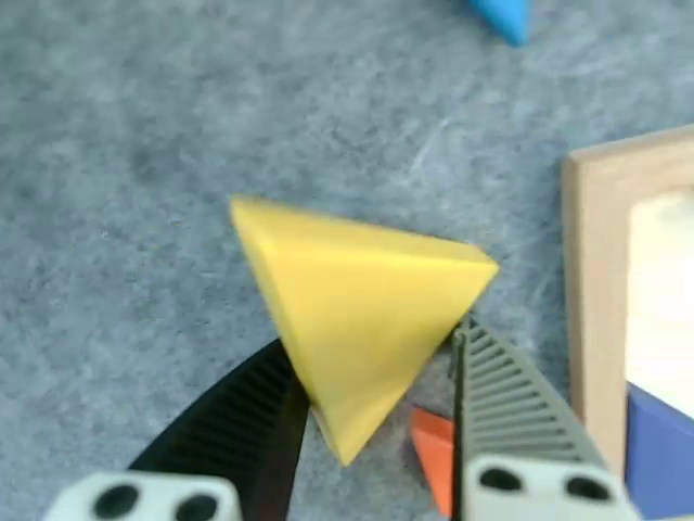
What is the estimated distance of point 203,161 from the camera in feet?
0.339

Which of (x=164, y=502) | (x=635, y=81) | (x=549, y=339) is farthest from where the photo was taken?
(x=549, y=339)

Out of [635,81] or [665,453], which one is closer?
[635,81]

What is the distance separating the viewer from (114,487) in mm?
73

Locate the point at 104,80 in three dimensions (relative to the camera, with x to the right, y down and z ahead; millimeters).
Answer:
(-48, -35, 97)

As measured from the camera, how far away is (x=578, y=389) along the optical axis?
12.2 cm

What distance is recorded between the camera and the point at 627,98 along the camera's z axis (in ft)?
0.320

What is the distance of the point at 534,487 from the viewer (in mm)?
71

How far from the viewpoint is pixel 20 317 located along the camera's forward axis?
0.120m

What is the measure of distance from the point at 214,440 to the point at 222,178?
5.2 cm

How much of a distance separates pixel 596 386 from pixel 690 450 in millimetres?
36

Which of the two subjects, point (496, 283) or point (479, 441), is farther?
point (496, 283)

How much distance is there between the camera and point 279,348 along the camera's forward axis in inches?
4.47

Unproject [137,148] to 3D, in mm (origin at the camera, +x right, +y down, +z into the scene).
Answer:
(-44, -23, 102)

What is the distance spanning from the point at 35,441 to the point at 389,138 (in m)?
0.128

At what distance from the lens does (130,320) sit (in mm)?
120

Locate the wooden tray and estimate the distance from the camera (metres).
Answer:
(594, 293), 0.106 metres

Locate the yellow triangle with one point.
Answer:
(358,304)

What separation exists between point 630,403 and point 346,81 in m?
0.102
